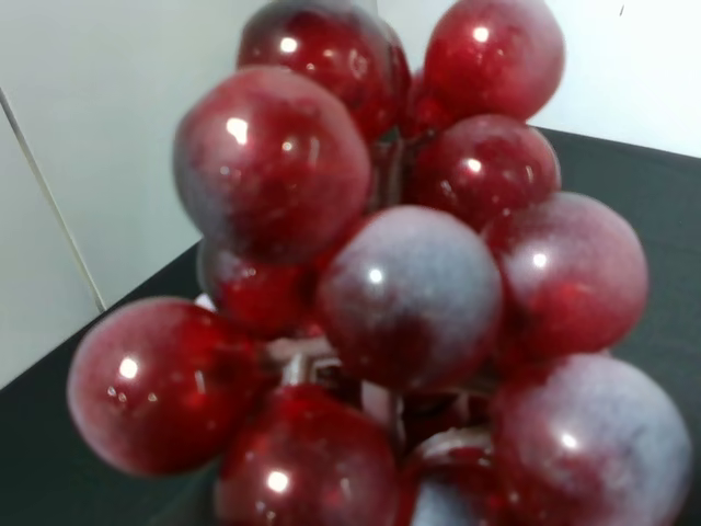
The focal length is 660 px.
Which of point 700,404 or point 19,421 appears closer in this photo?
point 700,404

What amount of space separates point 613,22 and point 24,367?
0.537 metres

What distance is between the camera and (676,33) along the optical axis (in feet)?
1.726

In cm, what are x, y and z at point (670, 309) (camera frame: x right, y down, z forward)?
(22.0, 3.4, 46.1)

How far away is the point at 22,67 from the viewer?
413mm

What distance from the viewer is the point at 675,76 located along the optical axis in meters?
0.547

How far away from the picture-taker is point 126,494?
1.290 feet

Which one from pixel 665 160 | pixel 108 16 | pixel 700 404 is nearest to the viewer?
pixel 700 404

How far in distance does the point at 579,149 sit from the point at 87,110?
1.400 feet

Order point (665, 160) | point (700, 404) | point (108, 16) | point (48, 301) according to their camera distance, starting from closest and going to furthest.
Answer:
point (700, 404) → point (108, 16) → point (48, 301) → point (665, 160)

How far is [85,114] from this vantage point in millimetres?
455

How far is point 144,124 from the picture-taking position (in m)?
0.492

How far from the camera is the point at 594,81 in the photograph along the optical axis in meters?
0.593

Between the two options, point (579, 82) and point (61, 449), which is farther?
point (579, 82)

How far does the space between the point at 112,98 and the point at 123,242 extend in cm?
11.7

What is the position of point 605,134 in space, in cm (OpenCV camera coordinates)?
(23.7, -11.6, 62.3)

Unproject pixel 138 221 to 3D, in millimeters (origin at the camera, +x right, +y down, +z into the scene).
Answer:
(-166, -30, 526)

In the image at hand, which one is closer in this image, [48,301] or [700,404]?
[700,404]

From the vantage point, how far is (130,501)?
390mm

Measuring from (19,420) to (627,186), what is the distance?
1.647 feet

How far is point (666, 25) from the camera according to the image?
529mm

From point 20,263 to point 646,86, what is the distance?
20.18 inches

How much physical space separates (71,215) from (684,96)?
49.1cm
